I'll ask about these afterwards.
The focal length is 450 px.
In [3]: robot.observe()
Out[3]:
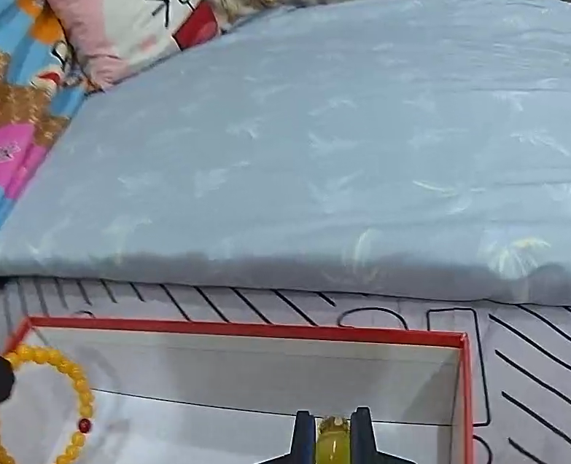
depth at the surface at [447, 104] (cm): 40.1
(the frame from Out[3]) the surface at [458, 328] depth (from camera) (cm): 23.0
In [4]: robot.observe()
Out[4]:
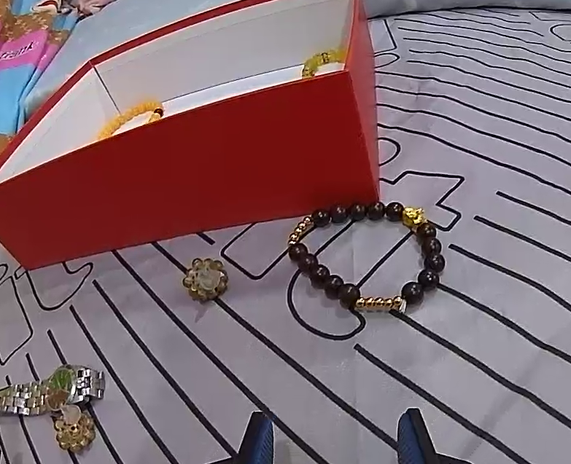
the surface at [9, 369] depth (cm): 20.7
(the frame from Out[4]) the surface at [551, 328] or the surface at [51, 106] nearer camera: surface at [551, 328]
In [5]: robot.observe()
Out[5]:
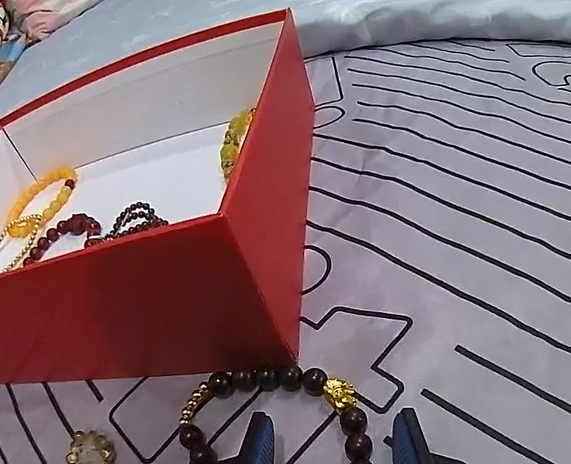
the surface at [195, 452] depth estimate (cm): 12.8
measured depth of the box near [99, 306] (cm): 12.6
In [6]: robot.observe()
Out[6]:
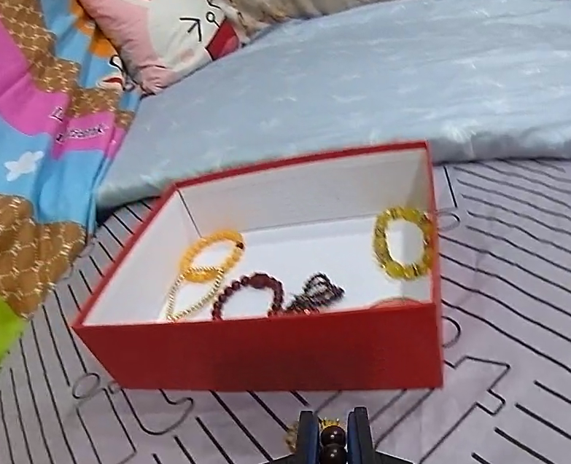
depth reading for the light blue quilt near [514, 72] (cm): 51.7
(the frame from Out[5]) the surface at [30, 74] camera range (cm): 51.5
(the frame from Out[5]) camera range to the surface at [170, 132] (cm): 29.0
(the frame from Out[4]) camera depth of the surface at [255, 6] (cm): 30.6
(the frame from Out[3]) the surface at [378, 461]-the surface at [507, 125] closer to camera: surface at [378, 461]
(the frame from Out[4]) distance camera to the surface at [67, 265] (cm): 24.9
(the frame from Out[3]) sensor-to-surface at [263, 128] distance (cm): 41.8
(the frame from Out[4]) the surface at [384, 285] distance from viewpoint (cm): 16.6
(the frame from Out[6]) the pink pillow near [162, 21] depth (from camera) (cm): 94.6
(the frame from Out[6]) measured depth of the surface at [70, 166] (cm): 60.6
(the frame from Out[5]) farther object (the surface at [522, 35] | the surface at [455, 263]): surface at [522, 35]
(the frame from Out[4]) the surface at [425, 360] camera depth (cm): 13.9
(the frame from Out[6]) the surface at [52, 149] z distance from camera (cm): 63.3
